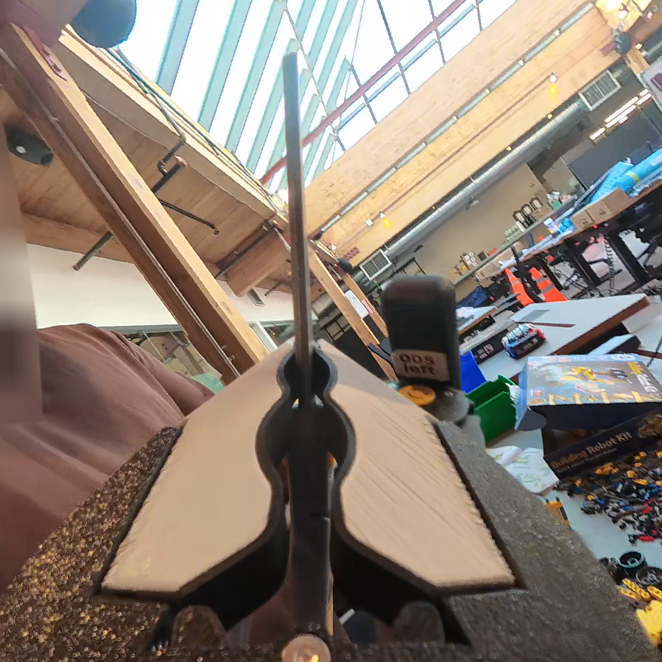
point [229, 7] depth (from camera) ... 498.3 cm
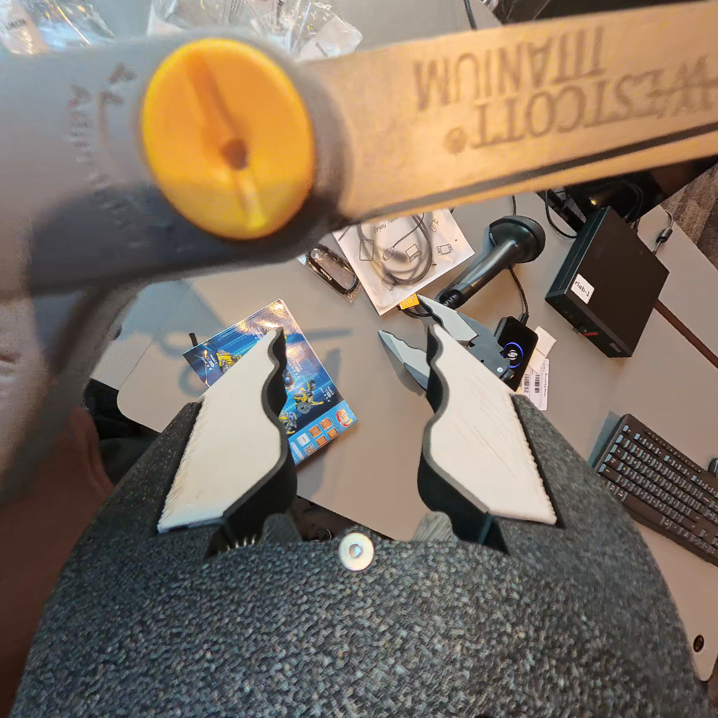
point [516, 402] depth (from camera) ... 9.0 cm
